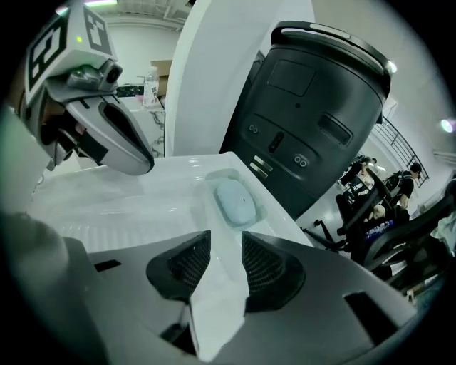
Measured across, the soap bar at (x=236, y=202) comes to 5.6 cm.
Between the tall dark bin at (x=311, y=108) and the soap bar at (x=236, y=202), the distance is 38.3 cm.
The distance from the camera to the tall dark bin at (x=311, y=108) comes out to 26.1 cm.
